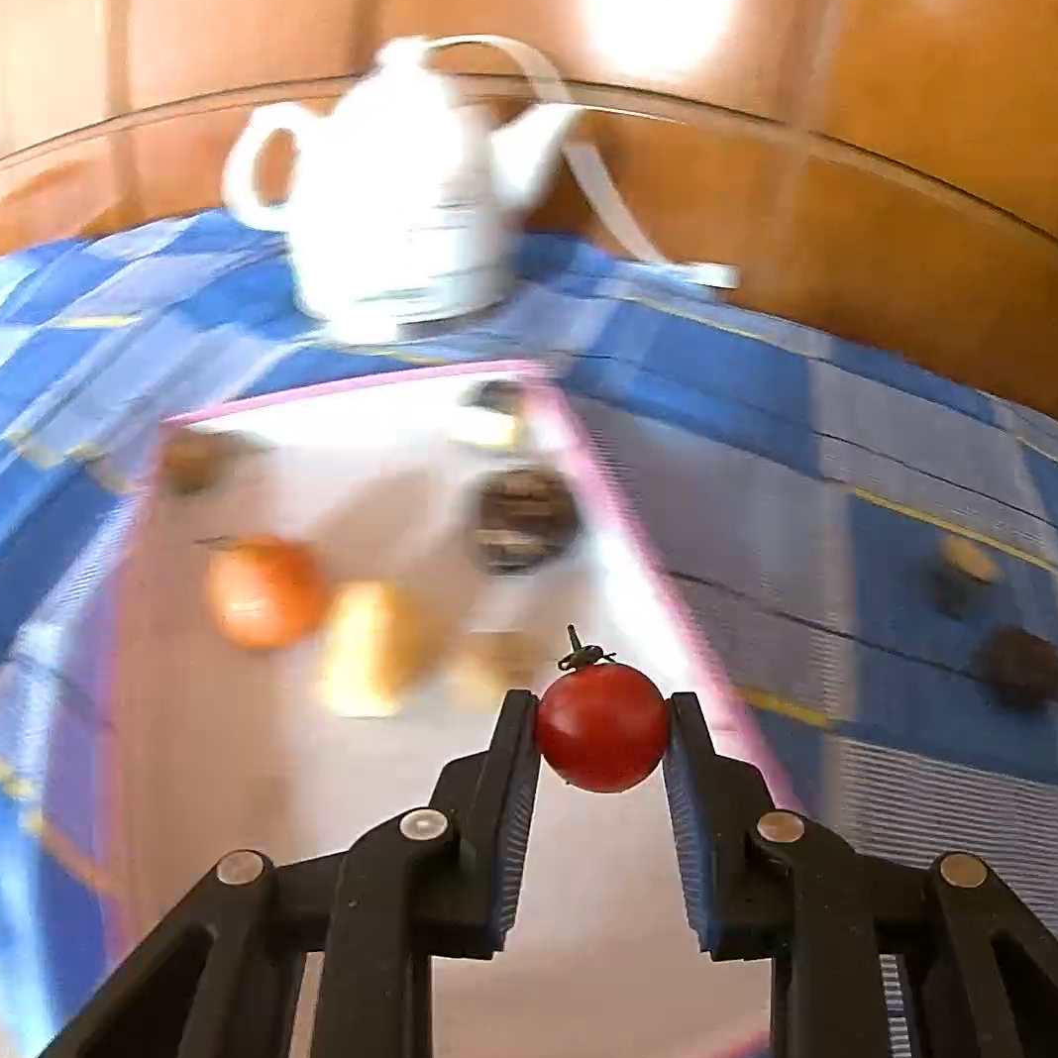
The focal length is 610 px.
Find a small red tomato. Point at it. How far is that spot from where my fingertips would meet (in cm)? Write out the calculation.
Where the fingertips would meet: pixel (596, 707), depth ~ 13.1 cm
Small red tomato: pixel (604, 714), depth ~ 10.4 cm
Ahead = object depth - fingertip depth = 10.4 - 13.1 = -2.7 cm
Right of the fingertips ~ 0.1 cm
Down from the fingertips ~ -0.6 cm
Straight-line distance = sqrt(ahead**2 + right**2 + down**2) = sqrt((-2.7)**2 + 0.1**2 + (-0.6)**2) = 2.8 cm
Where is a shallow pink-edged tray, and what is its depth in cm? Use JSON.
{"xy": [599, 1009], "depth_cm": 13.4}
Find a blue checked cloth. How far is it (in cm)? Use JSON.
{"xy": [797, 473], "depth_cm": 32.4}
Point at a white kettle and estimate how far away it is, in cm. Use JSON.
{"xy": [406, 191], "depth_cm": 29.7}
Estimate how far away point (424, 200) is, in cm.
30.3
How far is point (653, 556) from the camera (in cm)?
26.0
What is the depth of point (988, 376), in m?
0.477
